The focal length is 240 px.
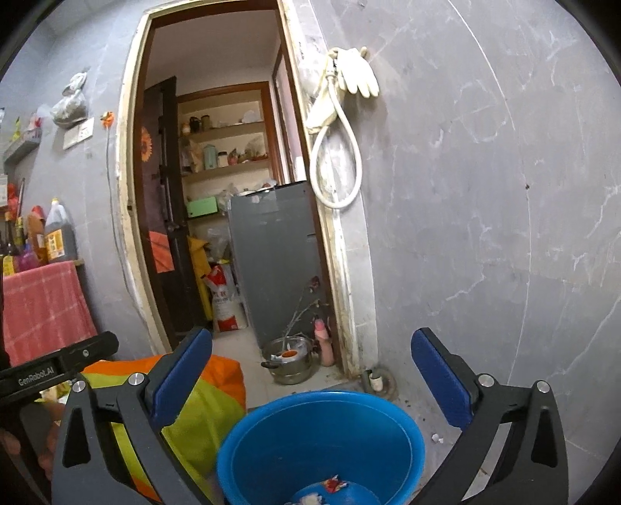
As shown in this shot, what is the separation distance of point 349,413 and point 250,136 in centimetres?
218.8

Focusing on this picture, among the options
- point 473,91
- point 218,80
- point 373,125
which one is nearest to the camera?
point 473,91

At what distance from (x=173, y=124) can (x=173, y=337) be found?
148.6cm

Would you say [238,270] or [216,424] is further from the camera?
[238,270]

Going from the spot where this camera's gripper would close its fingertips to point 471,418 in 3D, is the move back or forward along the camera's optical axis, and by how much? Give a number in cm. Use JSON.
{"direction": "back", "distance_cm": 8.1}

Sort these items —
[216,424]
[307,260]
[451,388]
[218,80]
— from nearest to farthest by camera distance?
1. [451,388]
2. [216,424]
3. [307,260]
4. [218,80]

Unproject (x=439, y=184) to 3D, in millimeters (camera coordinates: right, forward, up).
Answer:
(291, 453, 166)

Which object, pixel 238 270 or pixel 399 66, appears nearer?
pixel 399 66

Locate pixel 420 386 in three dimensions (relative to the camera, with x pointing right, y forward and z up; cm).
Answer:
(36.9, 64.2, -41.9)

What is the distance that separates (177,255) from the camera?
4.629 feet

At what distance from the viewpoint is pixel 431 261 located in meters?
0.540

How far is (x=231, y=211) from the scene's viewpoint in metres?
1.067

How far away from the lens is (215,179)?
1.881 metres

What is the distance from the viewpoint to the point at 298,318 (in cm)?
116.4

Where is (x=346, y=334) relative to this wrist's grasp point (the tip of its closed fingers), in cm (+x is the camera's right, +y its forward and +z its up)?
(14.5, 76.3, -25.7)

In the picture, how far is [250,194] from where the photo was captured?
3.573ft

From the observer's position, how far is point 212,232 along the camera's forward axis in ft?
5.533

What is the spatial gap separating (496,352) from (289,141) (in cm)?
184.5

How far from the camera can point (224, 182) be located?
75.07 inches

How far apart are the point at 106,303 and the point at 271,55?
2.216m

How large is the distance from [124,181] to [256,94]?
176.0 centimetres

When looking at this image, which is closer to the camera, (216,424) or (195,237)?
(216,424)

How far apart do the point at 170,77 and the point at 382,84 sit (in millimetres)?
1881

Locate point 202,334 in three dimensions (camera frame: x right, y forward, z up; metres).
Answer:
(-0.048, 0.096, -0.034)

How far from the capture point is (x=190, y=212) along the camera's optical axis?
167.8 centimetres

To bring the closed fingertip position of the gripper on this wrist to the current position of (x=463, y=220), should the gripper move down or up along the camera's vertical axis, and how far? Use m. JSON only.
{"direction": "up", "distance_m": 0.117}

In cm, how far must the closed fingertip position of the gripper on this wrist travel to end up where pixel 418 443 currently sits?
24.8
